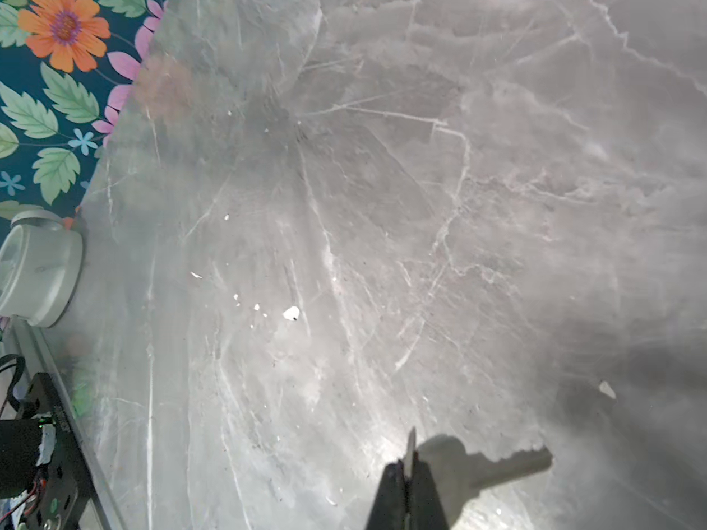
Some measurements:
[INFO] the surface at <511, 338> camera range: 6.0 in.
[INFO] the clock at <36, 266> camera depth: 18.8 in.
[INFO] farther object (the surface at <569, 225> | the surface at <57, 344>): The surface at <57, 344>.
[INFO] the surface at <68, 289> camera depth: 19.4 in.
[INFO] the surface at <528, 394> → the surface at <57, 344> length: 21.1 in.
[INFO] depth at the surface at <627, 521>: 4.5 in.
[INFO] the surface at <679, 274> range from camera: 4.7 in.
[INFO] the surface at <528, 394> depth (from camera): 5.6 in.
